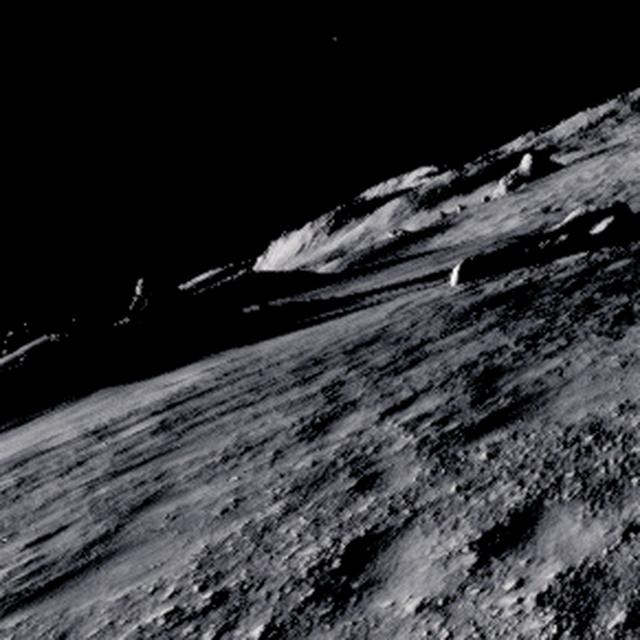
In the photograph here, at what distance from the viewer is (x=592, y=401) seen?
5.92m

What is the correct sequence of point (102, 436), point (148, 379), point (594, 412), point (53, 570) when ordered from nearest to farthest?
point (594, 412) → point (53, 570) → point (102, 436) → point (148, 379)

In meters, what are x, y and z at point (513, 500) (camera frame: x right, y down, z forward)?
(1.30, 1.20, 4.54)

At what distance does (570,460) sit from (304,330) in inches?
697

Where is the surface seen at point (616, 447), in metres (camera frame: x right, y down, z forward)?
(2.11, 0.91, 4.75)

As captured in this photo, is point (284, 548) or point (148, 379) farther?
point (148, 379)

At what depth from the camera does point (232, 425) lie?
35.7ft

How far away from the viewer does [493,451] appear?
220 inches

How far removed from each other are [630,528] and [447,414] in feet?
11.6

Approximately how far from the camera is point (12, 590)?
21.6 feet

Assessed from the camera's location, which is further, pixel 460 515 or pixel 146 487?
pixel 146 487

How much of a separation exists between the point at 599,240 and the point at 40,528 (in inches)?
664

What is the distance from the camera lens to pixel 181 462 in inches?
373

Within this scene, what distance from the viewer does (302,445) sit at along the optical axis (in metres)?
8.06

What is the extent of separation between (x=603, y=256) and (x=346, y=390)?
8841 millimetres

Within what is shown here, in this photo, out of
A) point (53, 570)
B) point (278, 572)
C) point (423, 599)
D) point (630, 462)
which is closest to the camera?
point (423, 599)

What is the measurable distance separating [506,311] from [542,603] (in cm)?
975

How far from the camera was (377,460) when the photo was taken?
255 inches

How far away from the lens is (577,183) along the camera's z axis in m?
75.6

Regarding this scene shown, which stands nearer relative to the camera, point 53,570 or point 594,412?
point 594,412

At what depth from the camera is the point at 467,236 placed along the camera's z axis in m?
69.7

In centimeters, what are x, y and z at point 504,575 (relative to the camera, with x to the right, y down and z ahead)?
(100, 137, 366)

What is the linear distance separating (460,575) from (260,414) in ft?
24.0
